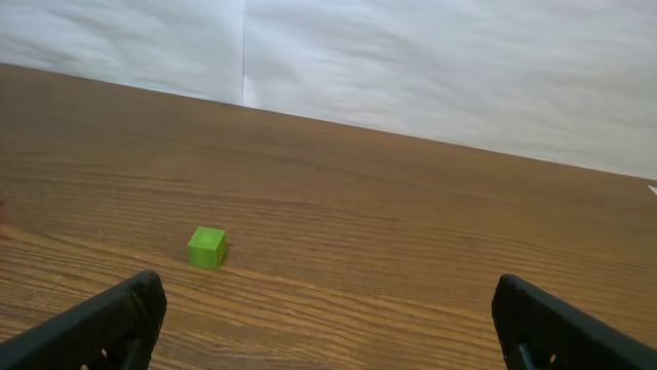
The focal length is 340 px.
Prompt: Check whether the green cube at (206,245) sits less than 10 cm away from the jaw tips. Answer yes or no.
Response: no

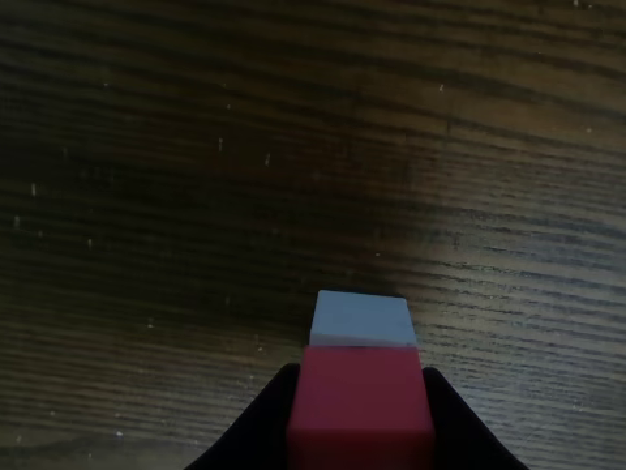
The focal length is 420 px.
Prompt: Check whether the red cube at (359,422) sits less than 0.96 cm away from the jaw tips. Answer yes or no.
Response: no

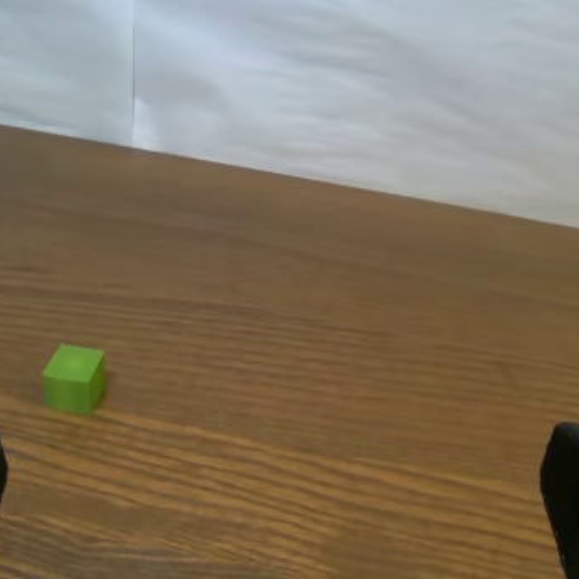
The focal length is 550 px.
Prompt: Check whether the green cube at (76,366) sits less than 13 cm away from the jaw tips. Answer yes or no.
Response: no

